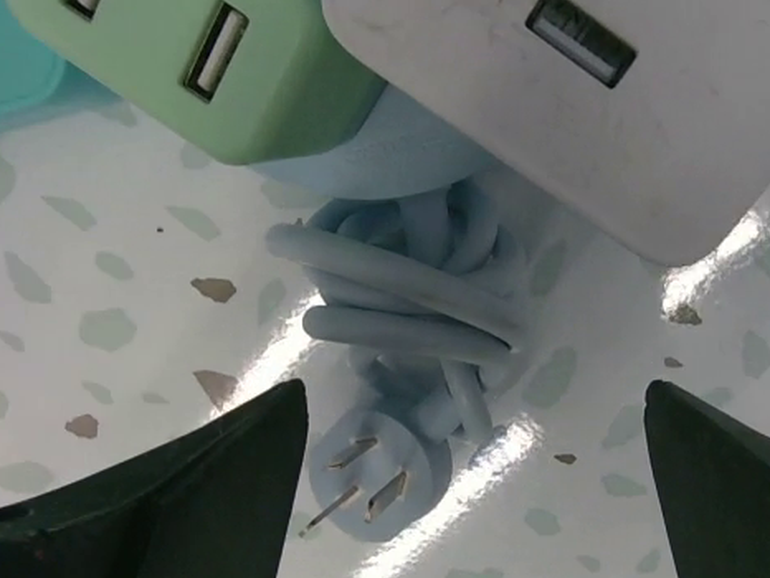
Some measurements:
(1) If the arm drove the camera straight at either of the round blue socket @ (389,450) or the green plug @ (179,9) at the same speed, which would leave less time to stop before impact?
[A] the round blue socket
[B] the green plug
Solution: [B]
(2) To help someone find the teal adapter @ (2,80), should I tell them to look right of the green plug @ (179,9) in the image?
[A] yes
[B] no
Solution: [B]
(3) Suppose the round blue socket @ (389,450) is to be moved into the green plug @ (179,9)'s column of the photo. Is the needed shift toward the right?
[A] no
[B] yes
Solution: [A]
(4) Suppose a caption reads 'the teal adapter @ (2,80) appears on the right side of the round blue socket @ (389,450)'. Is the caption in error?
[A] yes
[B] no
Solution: [A]
